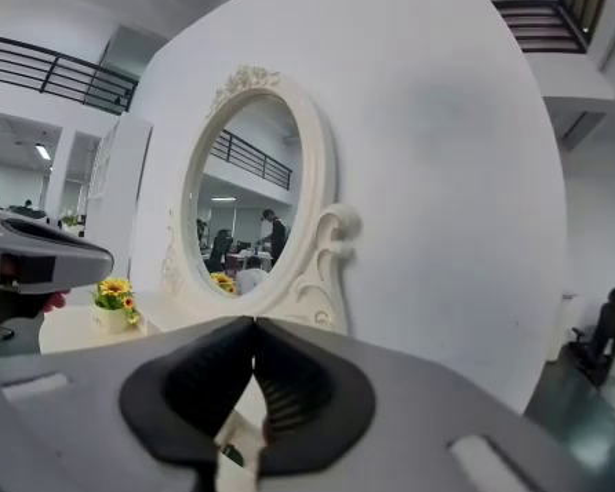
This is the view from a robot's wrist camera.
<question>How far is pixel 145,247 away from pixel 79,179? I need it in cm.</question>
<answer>330.2 centimeters</answer>
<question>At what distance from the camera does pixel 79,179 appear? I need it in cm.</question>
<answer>209.7 centimeters</answer>
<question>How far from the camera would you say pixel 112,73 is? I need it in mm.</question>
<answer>1749 millimeters</answer>
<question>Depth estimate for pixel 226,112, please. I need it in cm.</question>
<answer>53.5 centimeters</answer>
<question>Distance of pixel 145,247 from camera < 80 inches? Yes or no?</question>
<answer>yes</answer>
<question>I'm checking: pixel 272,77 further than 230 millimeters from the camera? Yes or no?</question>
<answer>yes</answer>
